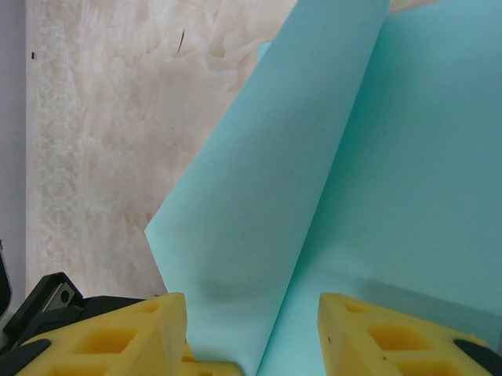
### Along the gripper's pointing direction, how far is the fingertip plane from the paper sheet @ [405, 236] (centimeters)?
roughly 0.8 centimeters

